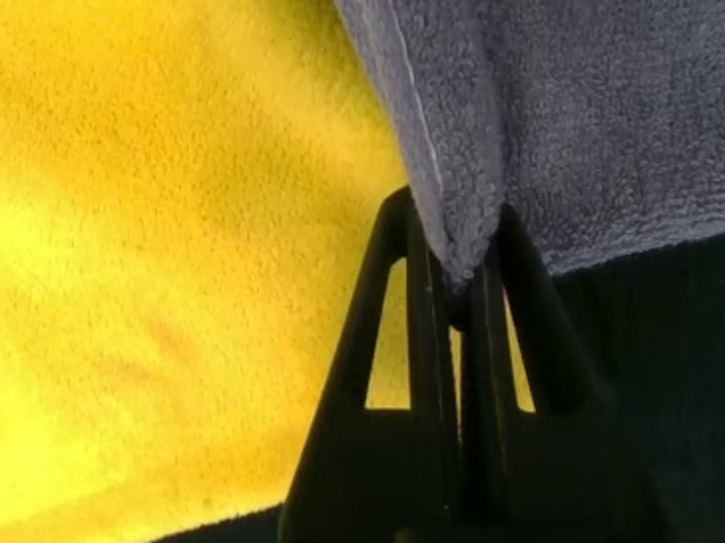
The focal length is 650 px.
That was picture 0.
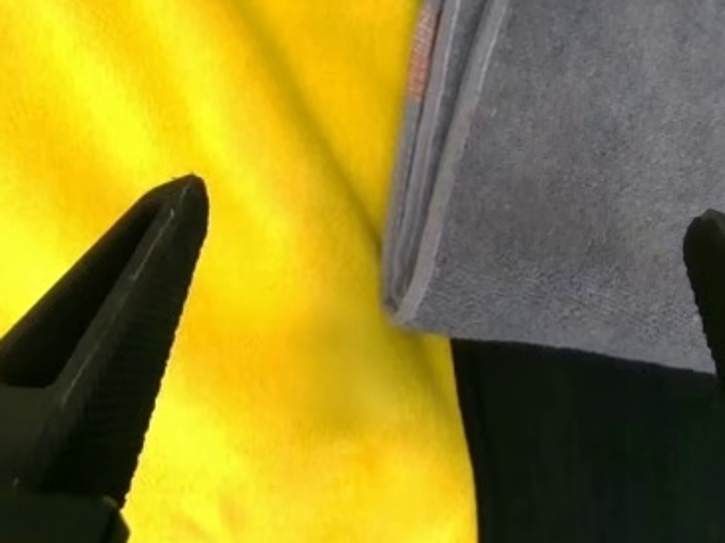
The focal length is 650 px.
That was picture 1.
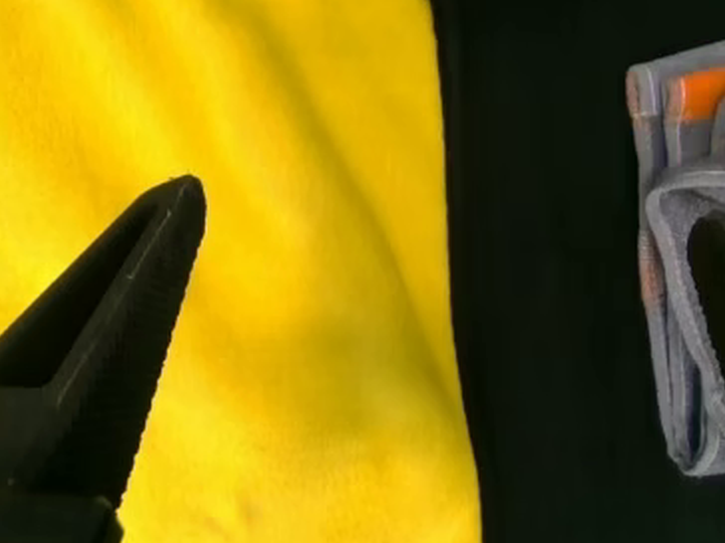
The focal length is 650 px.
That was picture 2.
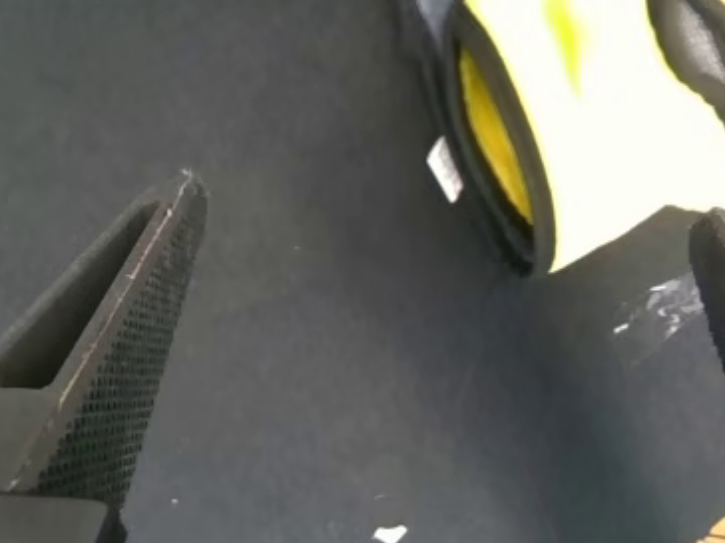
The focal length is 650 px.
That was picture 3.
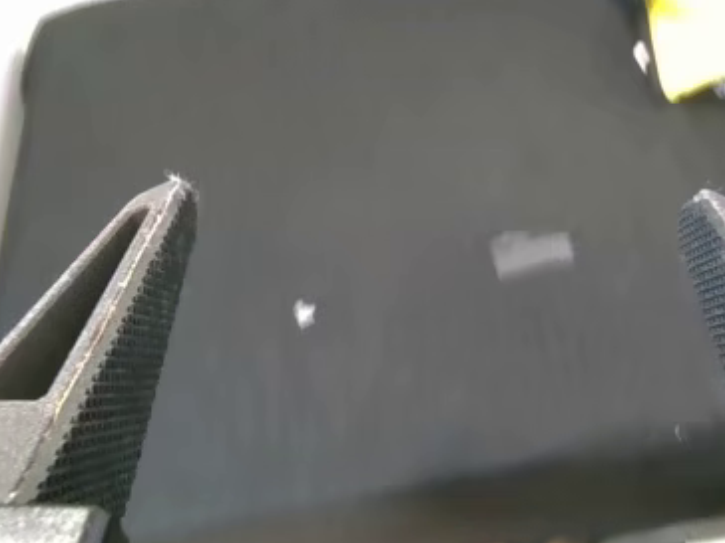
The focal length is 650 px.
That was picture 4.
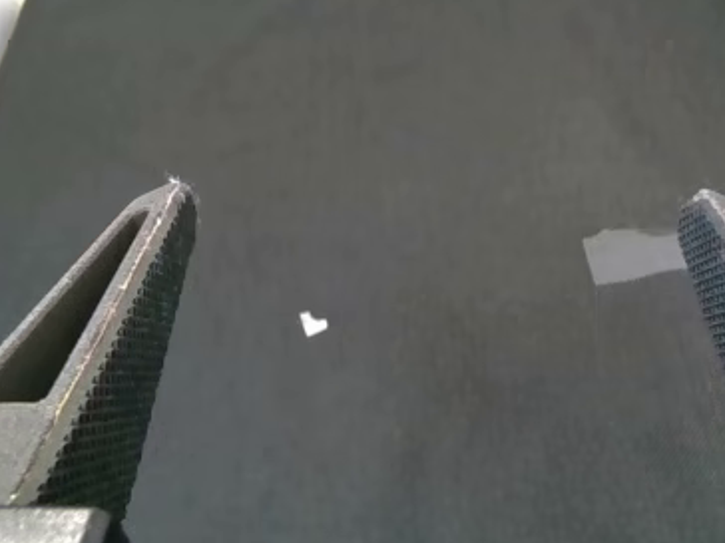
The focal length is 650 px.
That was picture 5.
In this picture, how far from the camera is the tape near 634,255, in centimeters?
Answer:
33.7
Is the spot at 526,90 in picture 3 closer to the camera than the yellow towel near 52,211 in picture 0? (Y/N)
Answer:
N
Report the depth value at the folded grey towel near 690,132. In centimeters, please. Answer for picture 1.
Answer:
22.4
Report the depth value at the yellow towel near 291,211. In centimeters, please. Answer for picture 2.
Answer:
23.6
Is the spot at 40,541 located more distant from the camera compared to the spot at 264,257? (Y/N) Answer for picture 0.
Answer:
Y
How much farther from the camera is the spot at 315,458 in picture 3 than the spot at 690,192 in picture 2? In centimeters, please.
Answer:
6.0
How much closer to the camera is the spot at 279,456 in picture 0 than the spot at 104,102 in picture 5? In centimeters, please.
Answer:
31.6
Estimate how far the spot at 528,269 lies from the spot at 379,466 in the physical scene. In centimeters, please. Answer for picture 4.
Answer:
18.5
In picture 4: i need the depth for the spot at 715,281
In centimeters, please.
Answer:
11.0
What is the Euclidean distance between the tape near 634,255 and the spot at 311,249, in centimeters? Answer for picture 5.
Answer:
17.6
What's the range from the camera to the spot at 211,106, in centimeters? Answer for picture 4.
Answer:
62.8
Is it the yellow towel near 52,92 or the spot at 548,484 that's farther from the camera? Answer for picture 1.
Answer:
spot at 548,484
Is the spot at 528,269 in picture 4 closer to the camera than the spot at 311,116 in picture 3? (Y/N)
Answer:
N
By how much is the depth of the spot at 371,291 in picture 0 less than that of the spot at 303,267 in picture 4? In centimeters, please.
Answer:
39.9
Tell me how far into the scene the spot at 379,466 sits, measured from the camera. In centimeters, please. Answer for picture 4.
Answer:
41.8
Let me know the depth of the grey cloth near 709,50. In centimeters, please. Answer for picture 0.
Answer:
13.8
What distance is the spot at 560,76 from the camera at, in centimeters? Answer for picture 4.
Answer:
59.7
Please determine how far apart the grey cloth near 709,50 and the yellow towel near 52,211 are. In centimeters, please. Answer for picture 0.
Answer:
15.2
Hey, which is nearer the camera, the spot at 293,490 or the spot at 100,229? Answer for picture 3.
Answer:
spot at 100,229
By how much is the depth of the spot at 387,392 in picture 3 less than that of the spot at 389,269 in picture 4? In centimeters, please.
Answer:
20.0
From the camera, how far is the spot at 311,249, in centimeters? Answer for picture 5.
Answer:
37.0
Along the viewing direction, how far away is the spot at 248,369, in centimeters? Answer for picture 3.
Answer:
28.3
